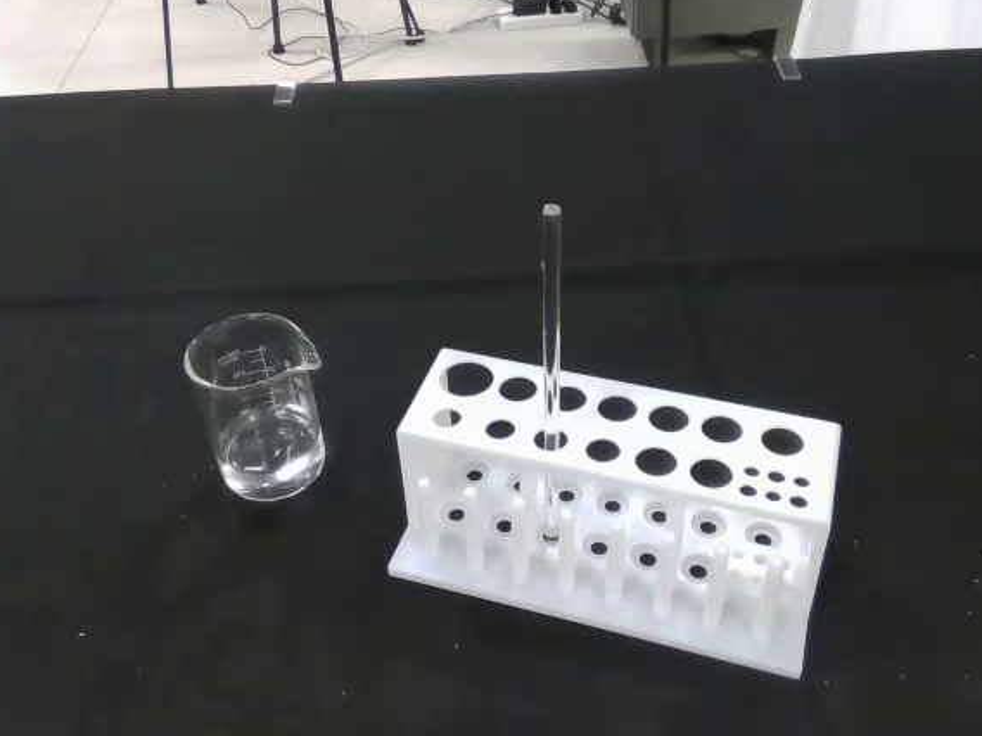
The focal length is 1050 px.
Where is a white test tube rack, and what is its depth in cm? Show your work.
Position in the image: (694, 501)
Opposite edges: (401, 469), (823, 552)
Span in pixels = sqrt((823 - 401)^2 + (552 - 469)^2) = 430 px
Actual span: about 22.7 cm
Distance from the camera = focal length * actual span / span in pixels = 1050 * 22.7 / 430 = 55.4 cm
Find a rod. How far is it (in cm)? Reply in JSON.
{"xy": [552, 213], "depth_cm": 43.9}
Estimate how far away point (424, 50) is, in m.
2.799
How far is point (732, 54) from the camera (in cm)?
269.0
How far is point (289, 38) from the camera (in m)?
2.858
